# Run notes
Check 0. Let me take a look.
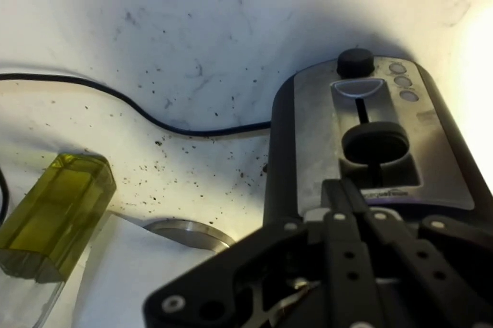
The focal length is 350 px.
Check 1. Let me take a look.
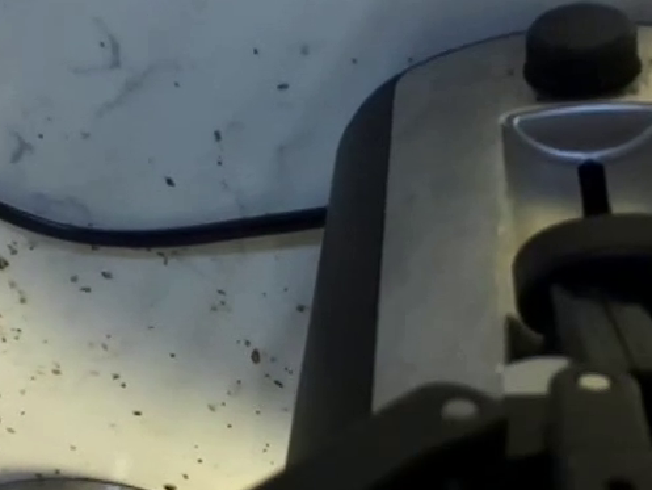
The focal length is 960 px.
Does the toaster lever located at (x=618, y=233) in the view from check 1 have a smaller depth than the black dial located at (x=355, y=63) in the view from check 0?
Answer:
yes
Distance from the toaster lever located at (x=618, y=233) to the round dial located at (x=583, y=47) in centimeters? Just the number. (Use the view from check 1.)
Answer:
6.9
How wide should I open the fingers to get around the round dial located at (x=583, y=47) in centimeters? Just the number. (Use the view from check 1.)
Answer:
2.7
